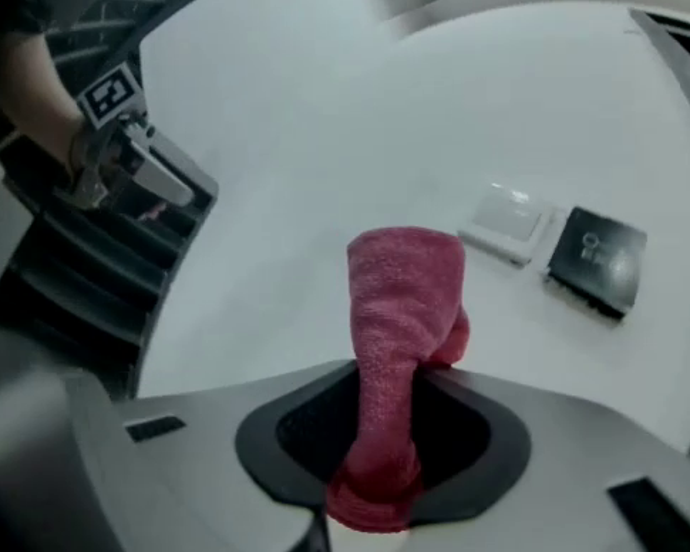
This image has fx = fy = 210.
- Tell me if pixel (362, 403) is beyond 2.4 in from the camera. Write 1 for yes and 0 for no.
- 1
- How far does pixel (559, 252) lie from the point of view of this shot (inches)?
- Approximately 5.2 in.
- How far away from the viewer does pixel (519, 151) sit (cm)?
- Approximately 19.8 cm.
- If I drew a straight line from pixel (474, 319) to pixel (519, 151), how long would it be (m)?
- Approximately 0.241 m.
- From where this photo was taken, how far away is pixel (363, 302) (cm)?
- Approximately 10.1 cm.
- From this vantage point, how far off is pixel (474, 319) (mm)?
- Approximately 167 mm.
